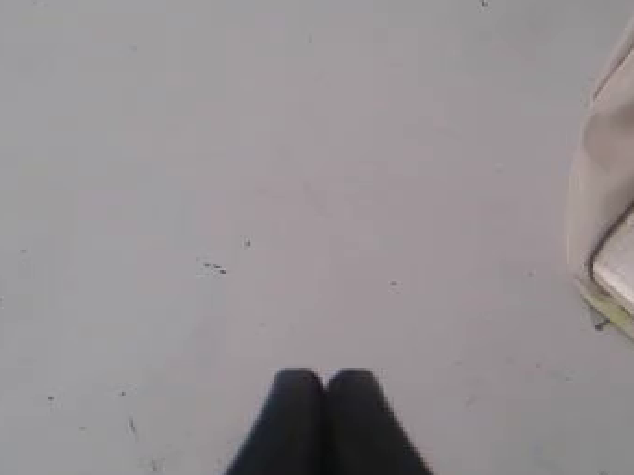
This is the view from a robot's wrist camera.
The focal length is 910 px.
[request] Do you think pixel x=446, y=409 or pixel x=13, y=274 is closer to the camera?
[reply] pixel x=446, y=409
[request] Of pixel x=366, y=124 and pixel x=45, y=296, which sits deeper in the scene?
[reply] pixel x=366, y=124
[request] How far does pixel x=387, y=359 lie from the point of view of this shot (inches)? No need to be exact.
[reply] around 11 in
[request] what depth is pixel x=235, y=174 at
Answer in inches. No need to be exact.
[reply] around 13 in
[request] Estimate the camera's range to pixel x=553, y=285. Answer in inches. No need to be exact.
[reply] around 12 in
